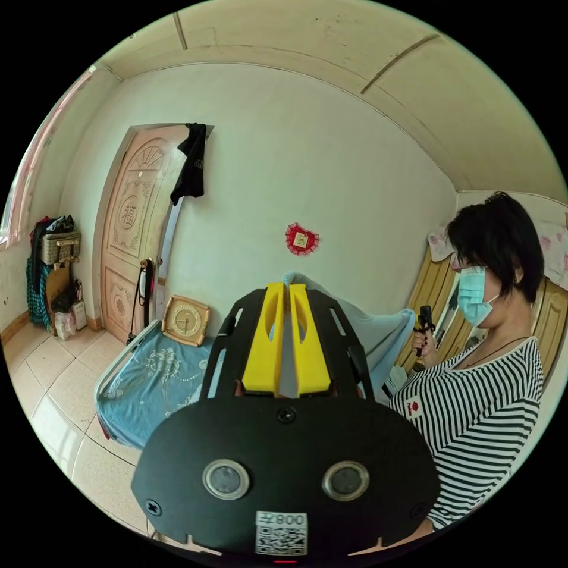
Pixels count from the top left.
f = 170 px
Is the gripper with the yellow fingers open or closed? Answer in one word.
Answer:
Closed
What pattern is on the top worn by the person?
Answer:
Black and white stripes
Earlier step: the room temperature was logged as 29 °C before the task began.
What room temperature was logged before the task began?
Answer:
29 °C
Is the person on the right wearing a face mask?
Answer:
Yes, the person is wearing a light blue face mask.
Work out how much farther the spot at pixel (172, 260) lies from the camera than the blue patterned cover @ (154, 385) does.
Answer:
55 centimetres, approximately.
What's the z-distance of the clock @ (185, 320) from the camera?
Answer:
Depth: 153 centimetres.
